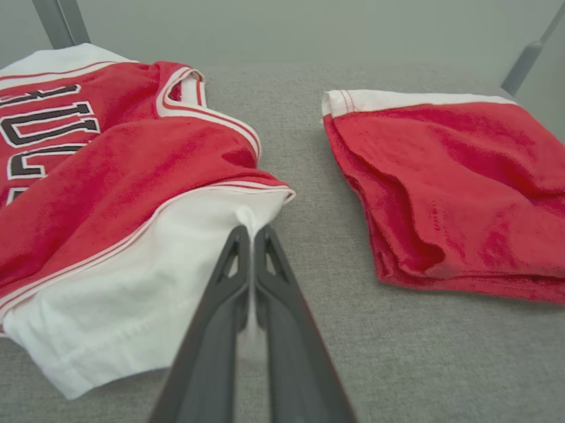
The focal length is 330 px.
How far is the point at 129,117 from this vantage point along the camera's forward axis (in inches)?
9.14

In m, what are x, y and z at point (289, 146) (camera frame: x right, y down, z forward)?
(0.005, -0.052, 0.267)

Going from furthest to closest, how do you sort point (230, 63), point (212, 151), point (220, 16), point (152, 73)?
point (230, 63)
point (220, 16)
point (152, 73)
point (212, 151)

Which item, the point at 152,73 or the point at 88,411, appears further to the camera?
the point at 152,73

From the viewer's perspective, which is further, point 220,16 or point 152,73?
point 220,16

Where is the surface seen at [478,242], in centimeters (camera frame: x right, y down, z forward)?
(10.4, 1.7, 18.8)

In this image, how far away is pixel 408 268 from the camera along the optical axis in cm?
18.1

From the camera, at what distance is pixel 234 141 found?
199 millimetres

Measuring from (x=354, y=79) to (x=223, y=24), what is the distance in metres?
0.37

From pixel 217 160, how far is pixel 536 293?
0.19 meters

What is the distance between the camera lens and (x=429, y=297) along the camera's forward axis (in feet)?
0.66

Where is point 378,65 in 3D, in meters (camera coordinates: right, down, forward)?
(0.111, -0.170, 0.395)

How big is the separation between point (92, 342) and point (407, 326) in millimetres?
159

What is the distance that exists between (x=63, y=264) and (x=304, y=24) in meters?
0.65

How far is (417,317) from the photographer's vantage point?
0.19m

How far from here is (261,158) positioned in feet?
0.83

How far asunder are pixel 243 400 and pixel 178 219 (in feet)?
0.29

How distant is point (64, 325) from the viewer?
119mm

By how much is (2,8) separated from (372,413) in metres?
0.77

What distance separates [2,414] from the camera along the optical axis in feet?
0.44

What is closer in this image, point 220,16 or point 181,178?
point 181,178

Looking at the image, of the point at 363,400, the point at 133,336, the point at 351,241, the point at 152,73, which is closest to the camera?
the point at 133,336

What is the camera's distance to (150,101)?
0.24 m
